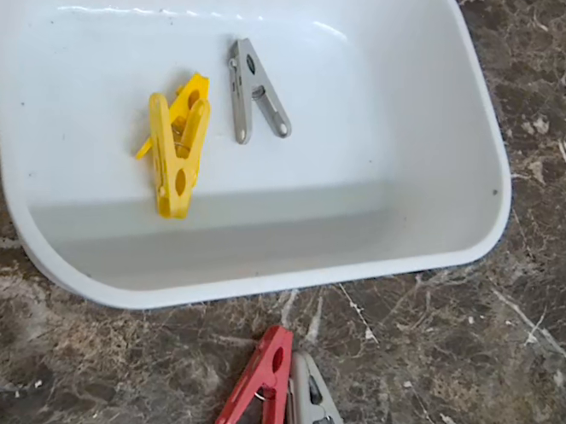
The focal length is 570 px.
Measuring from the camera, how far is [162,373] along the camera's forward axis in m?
0.261

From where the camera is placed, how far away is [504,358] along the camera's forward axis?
378 mm

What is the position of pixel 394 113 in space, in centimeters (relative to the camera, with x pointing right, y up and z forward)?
(6.0, 5.5, 35.8)

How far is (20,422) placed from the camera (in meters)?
0.223

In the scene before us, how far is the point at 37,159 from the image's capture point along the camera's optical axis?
0.805ft

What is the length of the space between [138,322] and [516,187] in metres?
0.275

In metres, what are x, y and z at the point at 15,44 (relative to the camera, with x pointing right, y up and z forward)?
(-0.128, 0.075, 0.249)

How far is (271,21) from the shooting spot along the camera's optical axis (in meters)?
0.335

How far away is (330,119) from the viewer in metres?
0.346

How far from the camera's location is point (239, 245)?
292 mm

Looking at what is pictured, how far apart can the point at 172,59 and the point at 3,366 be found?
16.5 cm

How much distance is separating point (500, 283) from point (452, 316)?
0.152 feet

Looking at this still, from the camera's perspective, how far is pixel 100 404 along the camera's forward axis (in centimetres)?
24.2

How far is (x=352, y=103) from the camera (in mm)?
357

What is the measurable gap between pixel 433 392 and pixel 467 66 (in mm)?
163

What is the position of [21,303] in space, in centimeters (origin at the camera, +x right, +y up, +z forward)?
(-11.3, -3.7, 23.2)
